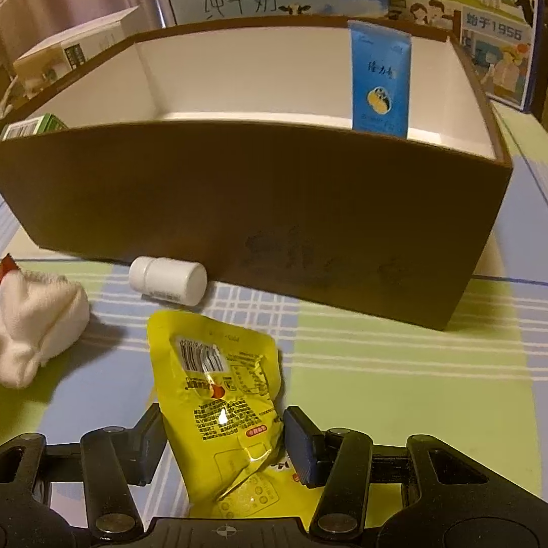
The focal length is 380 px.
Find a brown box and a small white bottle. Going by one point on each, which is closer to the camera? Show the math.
Brown box: at (211, 145), depth ≈ 15.7 cm
Small white bottle: at (171, 280), depth ≈ 22.8 cm
Comparison: 15.7 < 22.8
Closer to the camera: brown box
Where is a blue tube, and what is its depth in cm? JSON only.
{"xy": [379, 51], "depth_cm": 16.2}
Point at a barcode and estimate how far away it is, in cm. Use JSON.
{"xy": [200, 357], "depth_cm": 13.6}
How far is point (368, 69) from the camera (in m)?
0.18
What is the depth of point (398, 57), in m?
0.15
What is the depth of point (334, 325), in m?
0.22
